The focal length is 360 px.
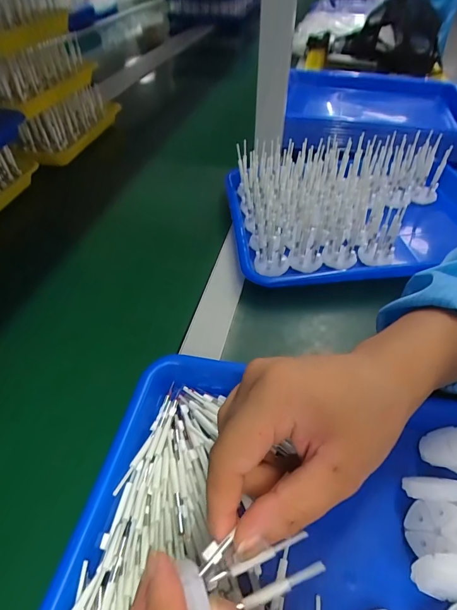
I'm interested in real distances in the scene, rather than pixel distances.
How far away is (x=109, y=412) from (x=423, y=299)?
0.697 meters

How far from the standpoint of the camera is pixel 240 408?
18.4 centimetres

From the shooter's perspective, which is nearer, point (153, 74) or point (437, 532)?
point (437, 532)

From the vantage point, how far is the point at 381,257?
0.404 m

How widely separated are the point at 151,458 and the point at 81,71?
2.200 ft

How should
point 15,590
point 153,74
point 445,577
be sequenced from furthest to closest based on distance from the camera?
point 153,74
point 15,590
point 445,577

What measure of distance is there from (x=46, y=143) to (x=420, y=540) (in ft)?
2.279

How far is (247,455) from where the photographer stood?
0.170 meters

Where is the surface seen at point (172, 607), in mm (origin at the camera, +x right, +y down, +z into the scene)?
(-21, 114, 135)

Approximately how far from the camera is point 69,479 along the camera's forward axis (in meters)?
0.757

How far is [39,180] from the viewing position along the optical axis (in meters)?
0.613

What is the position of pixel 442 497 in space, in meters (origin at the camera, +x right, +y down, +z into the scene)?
(0.135, 0.121, 0.225)

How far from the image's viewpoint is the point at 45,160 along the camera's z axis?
575 millimetres

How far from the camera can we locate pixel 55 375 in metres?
0.744

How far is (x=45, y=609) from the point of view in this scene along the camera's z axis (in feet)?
0.639

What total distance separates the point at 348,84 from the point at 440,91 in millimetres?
171

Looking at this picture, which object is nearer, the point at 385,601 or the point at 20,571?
the point at 385,601

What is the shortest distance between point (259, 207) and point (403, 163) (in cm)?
20.8

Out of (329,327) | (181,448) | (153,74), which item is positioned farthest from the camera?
(153,74)

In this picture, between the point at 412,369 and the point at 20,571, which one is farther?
the point at 20,571

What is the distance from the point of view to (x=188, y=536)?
0.223 m

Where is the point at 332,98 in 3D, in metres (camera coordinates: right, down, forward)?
(0.206, -0.408, 0.706)

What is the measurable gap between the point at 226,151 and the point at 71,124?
0.780 m
